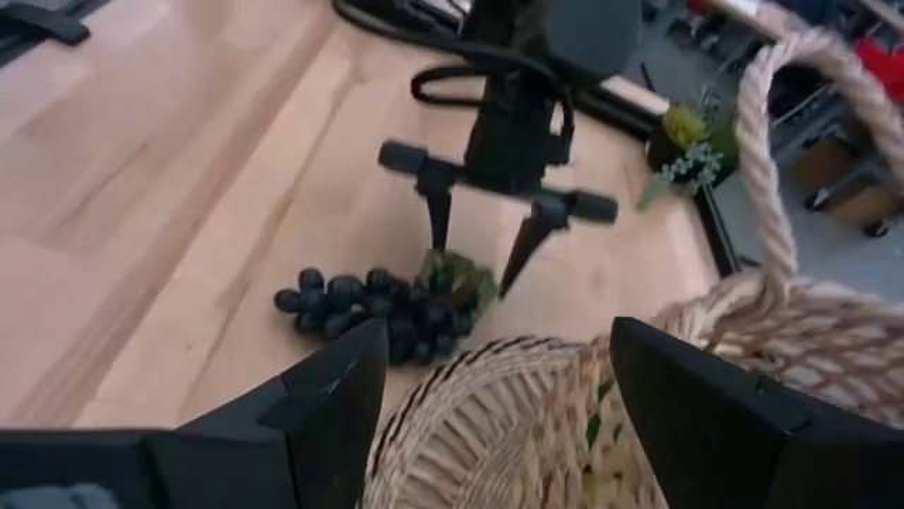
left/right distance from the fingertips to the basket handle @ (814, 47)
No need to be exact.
Right 0.15 metres

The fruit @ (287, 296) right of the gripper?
No

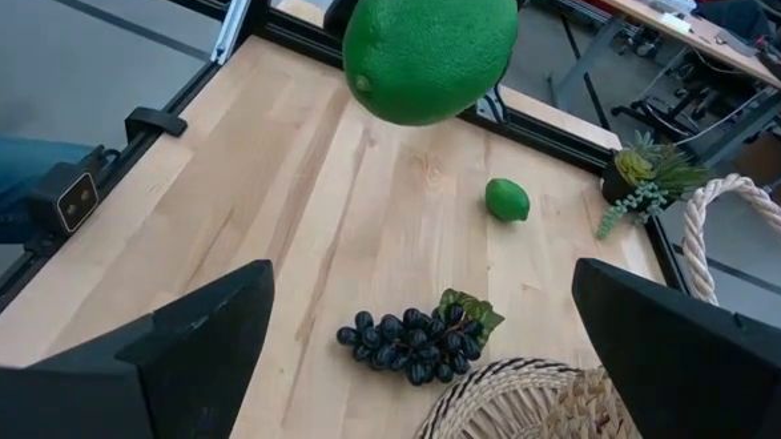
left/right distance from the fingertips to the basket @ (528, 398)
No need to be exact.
Right 0.14 metres

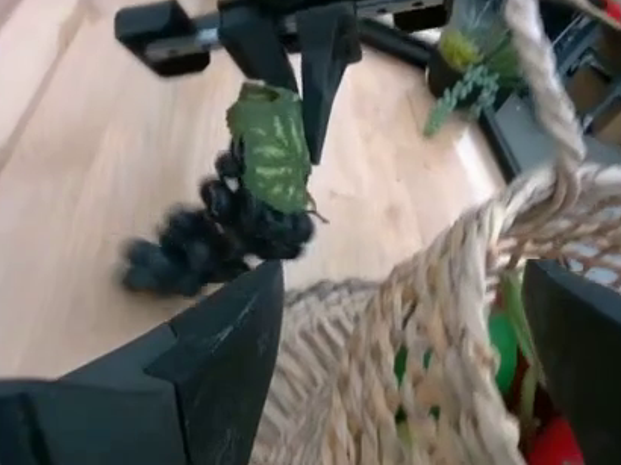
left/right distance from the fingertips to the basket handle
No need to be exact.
Right 0.06 metres

